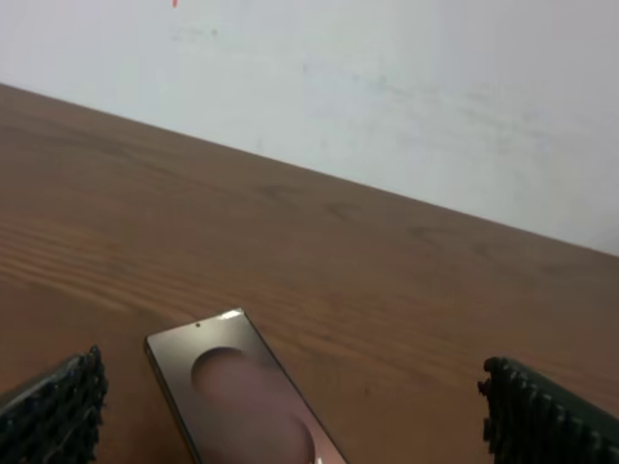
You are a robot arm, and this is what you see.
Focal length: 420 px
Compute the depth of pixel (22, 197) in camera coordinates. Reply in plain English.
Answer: Pixel (22, 197) appears at a camera distance of 383 millimetres.
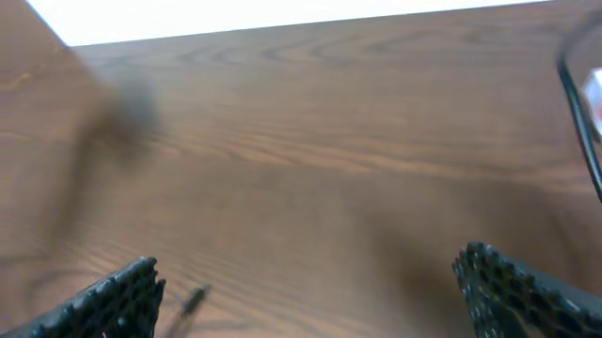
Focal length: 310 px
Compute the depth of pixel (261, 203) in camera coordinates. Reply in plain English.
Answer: Pixel (261, 203) appears at a camera distance of 343 millimetres.
